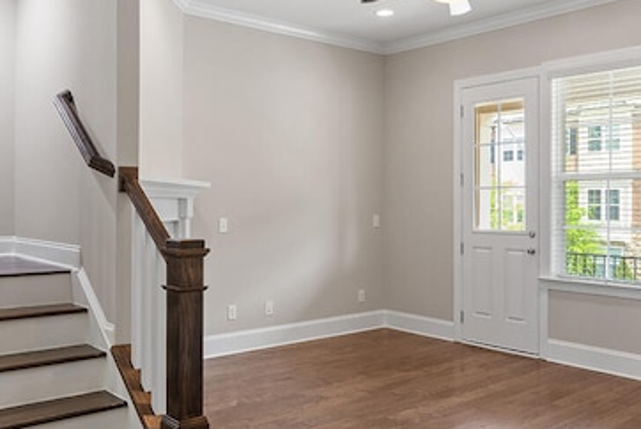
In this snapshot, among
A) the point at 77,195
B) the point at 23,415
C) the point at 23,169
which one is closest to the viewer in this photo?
the point at 23,415

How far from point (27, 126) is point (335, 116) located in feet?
9.73

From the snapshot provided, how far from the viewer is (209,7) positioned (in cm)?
536

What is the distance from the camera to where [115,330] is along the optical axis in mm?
3161

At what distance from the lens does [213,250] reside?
5.39m

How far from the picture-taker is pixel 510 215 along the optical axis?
18.6 feet

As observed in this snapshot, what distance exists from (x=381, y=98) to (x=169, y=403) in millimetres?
4724

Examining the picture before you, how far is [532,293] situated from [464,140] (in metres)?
1.52

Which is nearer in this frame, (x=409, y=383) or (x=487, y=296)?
(x=409, y=383)

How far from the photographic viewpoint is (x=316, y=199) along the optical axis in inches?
242

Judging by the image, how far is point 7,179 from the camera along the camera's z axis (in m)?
4.50

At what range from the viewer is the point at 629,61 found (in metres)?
4.88

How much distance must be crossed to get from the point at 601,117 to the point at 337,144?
240 cm

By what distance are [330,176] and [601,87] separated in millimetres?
2507

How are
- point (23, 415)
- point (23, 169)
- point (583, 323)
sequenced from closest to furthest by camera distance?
point (23, 415) → point (23, 169) → point (583, 323)

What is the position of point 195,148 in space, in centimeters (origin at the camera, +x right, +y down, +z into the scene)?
(-103, -55, 529)

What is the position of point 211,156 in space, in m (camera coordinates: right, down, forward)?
(-0.92, -0.48, 5.39)

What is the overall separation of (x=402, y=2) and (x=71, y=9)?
8.87 ft

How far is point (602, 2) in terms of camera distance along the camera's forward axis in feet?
16.5

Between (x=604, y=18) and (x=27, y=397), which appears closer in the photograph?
(x=27, y=397)

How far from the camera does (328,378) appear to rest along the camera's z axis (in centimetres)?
475

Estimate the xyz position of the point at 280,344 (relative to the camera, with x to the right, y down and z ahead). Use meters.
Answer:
(-0.37, 1.19, 5.83)

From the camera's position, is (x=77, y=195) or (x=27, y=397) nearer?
(x=27, y=397)
